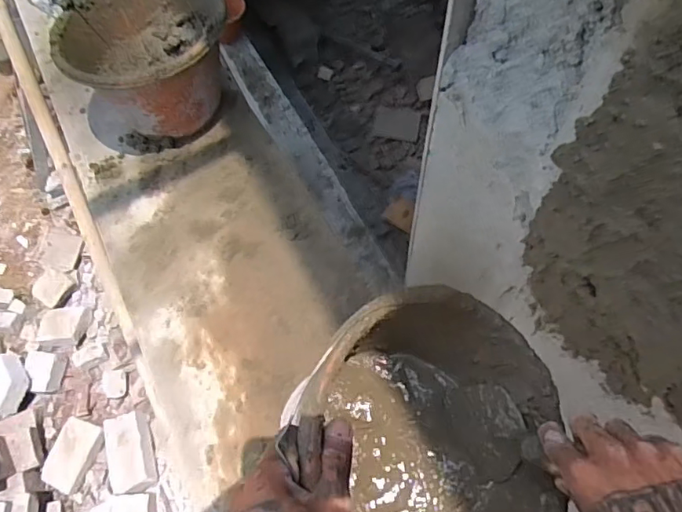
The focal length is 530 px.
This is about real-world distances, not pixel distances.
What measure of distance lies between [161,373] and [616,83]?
590 millimetres

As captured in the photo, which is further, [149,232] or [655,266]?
[149,232]

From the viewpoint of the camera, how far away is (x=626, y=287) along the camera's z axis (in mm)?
615

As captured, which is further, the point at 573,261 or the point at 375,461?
the point at 573,261

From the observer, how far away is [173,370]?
661mm

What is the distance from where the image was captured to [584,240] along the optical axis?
0.65 meters

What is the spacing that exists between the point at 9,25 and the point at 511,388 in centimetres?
167.8

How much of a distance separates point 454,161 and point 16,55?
4.469 feet

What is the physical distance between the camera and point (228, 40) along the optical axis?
8.029 ft

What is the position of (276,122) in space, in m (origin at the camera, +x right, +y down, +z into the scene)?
(-0.290, -0.600, 2.360)

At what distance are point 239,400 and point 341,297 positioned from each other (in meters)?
0.18

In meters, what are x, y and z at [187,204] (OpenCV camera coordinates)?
(-0.229, -0.077, 0.788)

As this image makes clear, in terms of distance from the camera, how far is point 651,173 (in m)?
0.50

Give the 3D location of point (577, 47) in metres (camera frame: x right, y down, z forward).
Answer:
(0.244, -0.216, 0.551)

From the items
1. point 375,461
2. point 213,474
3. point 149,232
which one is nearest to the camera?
point 375,461

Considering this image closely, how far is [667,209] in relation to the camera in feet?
1.68

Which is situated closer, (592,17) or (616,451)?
(616,451)

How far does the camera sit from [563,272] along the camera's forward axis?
72.6 cm

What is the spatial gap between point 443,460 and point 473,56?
0.51 meters

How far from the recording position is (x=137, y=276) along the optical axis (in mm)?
719

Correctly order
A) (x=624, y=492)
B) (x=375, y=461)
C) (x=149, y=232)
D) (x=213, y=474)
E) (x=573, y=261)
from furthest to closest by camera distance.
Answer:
(x=149, y=232) > (x=573, y=261) > (x=213, y=474) > (x=375, y=461) > (x=624, y=492)

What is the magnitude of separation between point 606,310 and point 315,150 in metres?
1.75

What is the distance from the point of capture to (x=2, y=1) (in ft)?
4.86
